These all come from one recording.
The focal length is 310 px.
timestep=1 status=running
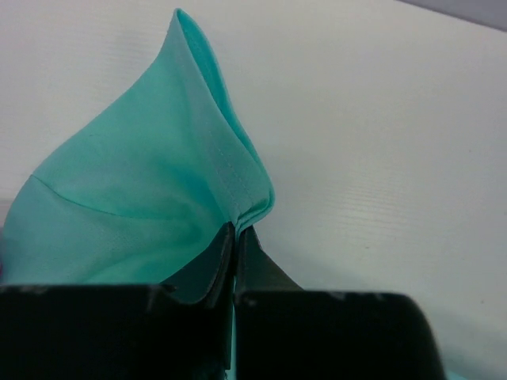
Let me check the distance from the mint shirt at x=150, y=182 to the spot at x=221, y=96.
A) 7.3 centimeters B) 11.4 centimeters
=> A) 7.3 centimeters
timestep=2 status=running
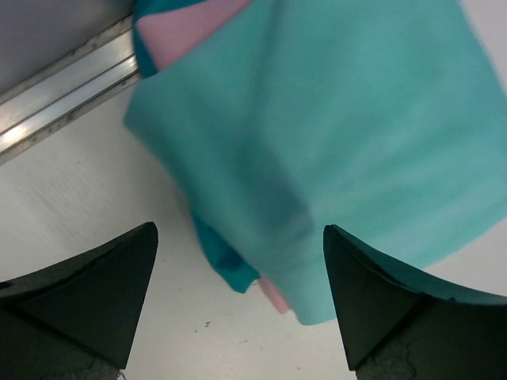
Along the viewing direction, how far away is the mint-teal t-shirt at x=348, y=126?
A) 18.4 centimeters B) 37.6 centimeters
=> A) 18.4 centimeters
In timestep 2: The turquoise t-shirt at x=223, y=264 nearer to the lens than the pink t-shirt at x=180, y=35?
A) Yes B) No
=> B) No
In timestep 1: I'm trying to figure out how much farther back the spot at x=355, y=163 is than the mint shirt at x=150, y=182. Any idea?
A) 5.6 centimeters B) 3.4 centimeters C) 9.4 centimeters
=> A) 5.6 centimeters
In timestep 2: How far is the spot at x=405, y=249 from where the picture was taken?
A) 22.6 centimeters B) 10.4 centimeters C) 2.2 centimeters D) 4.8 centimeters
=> A) 22.6 centimeters
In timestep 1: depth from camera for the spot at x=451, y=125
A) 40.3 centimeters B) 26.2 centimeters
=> B) 26.2 centimeters
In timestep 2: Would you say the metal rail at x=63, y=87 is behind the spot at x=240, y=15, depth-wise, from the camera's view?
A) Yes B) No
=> A) Yes
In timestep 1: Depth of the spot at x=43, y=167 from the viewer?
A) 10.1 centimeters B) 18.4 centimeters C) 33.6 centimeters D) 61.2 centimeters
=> B) 18.4 centimeters
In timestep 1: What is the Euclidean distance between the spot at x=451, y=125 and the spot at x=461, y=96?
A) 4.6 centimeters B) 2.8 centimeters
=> B) 2.8 centimeters
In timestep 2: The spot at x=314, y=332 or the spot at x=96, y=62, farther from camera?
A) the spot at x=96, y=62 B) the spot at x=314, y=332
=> B) the spot at x=314, y=332
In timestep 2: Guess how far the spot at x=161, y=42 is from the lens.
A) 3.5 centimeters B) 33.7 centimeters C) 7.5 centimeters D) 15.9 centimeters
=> D) 15.9 centimeters
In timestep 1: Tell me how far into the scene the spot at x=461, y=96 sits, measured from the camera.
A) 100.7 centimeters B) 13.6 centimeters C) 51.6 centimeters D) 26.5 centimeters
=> D) 26.5 centimeters
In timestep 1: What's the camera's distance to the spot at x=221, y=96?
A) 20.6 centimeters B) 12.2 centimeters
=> A) 20.6 centimeters
